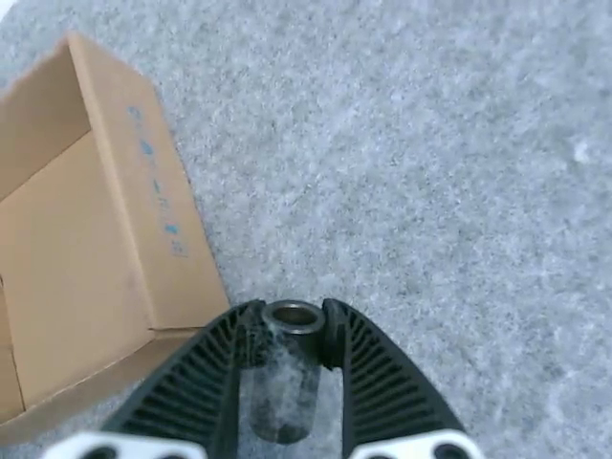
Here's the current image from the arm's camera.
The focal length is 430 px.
<question>For this photo, is the dark sleeve at (x=288, y=374) or the cardboard box at (x=144, y=220) closer to the camera?</question>
<answer>dark sleeve</answer>
<question>Which of pixel (x=383, y=326) and pixel (x=37, y=242) is the camera farther from?</question>
<answer>pixel (x=37, y=242)</answer>
<question>Range to pixel (x=144, y=412)? I need it in inches. Number only.</question>
<answer>3.2</answer>
<question>I'd like the distance from the camera to pixel (x=585, y=337). I need it in inches. Number only.</question>
<answer>5.9</answer>
